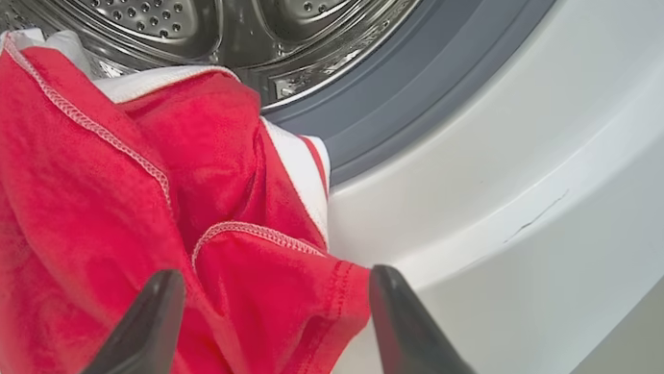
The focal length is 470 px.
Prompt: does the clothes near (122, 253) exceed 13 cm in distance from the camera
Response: Yep

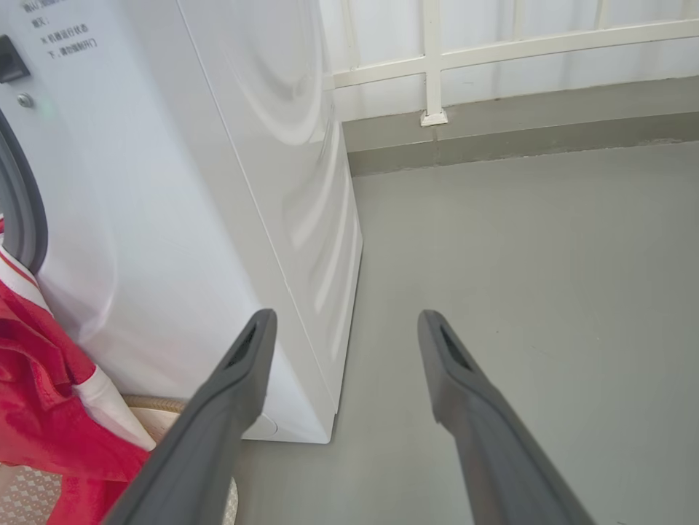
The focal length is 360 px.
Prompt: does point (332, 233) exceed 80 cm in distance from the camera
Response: Nope

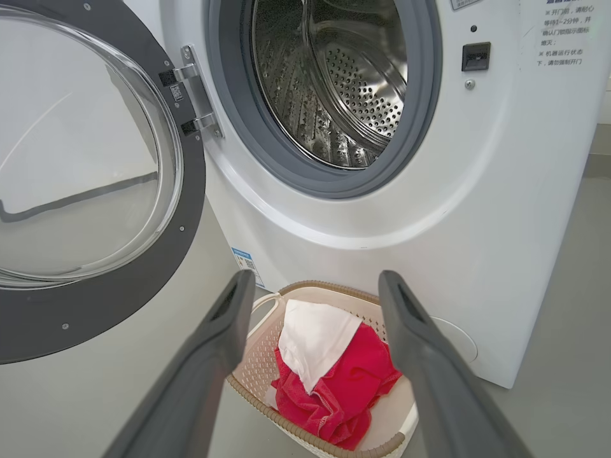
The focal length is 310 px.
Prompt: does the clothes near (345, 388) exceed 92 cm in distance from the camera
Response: Nope

